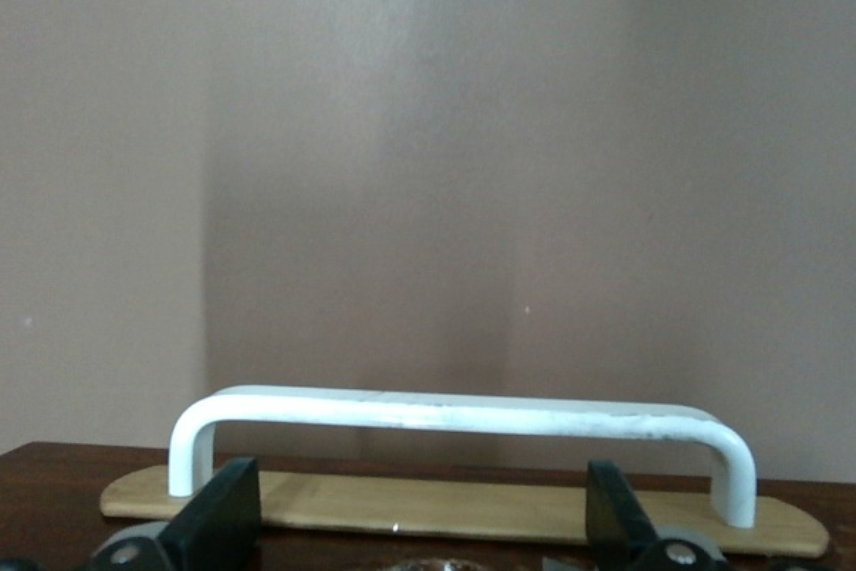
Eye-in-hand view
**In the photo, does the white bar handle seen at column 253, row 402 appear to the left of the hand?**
yes

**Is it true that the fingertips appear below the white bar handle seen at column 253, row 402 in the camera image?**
yes

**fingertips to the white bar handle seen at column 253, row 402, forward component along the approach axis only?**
about 6 mm

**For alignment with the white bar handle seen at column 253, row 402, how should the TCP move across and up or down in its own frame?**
53 mm left / 25 mm up

